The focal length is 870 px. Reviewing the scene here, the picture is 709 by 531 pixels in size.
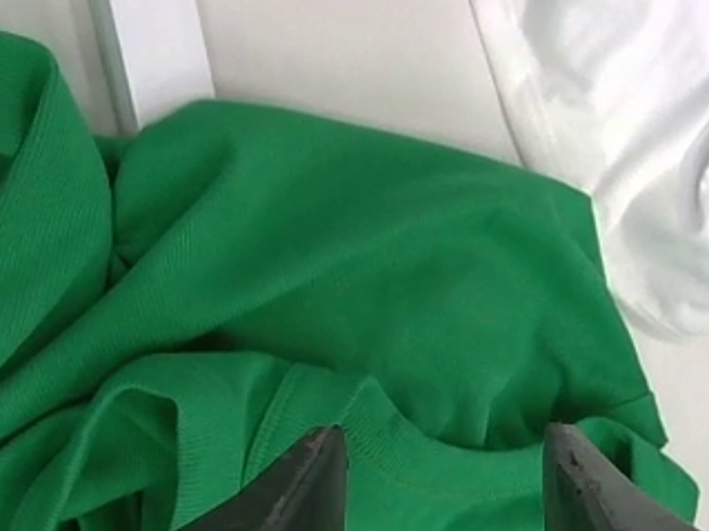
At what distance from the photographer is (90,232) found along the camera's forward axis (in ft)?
0.888

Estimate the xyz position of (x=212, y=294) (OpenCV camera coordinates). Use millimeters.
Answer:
(-45, 10, 283)

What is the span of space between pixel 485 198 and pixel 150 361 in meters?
0.142

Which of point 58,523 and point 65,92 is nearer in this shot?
point 65,92

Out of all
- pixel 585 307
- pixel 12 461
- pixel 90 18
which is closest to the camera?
pixel 12 461

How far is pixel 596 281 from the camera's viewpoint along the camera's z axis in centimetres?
37.4

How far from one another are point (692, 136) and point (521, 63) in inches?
3.42

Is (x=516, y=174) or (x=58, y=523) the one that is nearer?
(x=58, y=523)

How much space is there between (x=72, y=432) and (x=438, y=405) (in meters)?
0.135

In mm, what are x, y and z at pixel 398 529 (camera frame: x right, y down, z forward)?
(17, 102, 328)

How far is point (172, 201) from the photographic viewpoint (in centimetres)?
28.5

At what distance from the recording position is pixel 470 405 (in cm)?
34.4

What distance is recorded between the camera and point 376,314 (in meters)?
0.333

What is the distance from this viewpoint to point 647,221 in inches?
15.91

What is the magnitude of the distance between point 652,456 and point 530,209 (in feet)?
0.397

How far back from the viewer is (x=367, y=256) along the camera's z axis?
0.317m

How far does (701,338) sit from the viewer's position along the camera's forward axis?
0.455 meters

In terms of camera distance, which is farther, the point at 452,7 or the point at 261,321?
the point at 452,7

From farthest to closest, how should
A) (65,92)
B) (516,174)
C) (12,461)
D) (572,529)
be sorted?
(516,174) → (12,461) → (65,92) → (572,529)

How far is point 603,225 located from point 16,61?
0.269 m

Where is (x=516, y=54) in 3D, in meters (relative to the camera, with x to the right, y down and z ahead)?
(0.071, -0.091, 0.379)

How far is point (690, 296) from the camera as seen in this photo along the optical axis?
40.7cm
